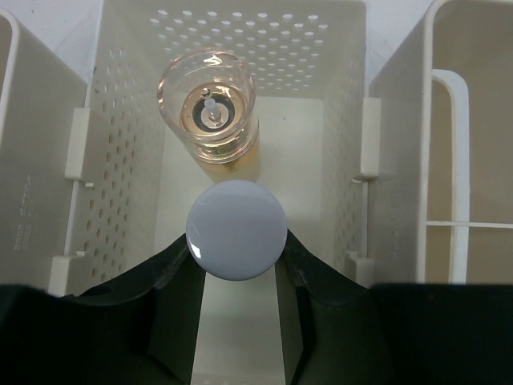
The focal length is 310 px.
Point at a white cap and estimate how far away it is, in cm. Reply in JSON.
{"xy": [236, 232], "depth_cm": 10.0}
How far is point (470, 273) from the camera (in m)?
0.116
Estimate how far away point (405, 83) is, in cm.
9.3
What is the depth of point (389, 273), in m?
0.100
